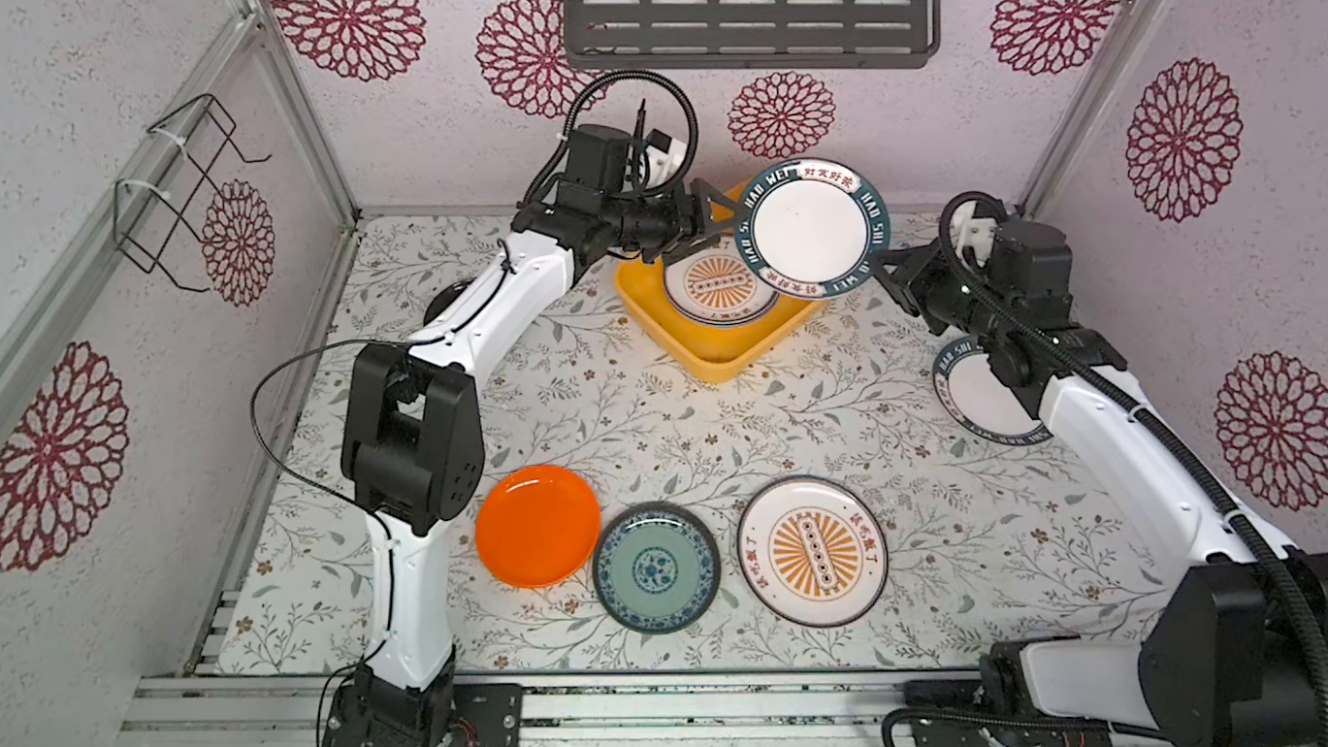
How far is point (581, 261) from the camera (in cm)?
69.1
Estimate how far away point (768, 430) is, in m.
0.982
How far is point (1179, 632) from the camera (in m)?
0.440
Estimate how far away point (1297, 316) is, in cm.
77.6
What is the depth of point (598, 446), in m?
0.965
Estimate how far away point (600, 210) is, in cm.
72.7
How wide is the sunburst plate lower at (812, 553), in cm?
18.0
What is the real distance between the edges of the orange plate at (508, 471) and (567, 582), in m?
0.158
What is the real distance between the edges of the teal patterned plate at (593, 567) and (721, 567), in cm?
15.1
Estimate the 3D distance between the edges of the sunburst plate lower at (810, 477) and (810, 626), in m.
0.170
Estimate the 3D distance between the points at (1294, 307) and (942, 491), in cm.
42.9
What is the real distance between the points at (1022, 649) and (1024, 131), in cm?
82.5
